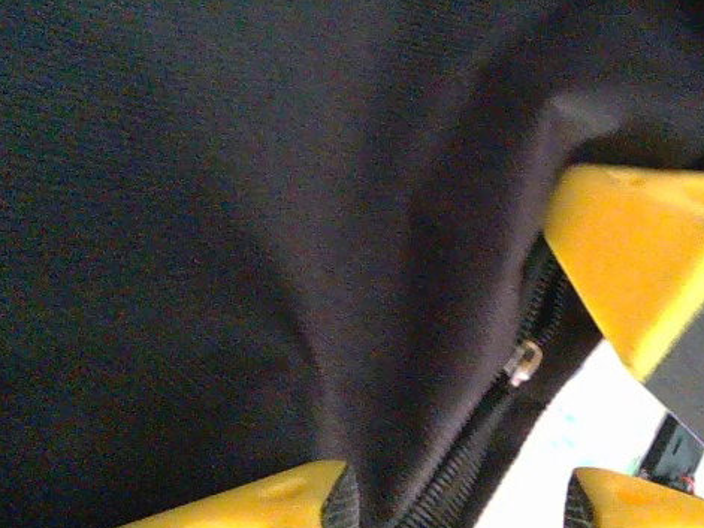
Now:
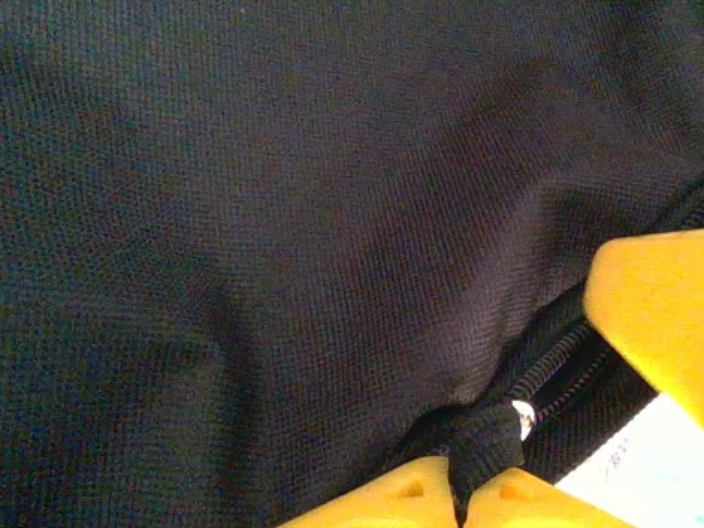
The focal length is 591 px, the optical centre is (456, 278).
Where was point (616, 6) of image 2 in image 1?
out of view
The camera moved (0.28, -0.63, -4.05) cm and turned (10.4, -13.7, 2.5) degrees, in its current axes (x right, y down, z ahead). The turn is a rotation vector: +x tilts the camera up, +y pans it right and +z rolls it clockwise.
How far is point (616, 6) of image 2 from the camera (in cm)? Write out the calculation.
Match in image 1: out of view, so can't triangulate
Depth ~ 18.8 cm
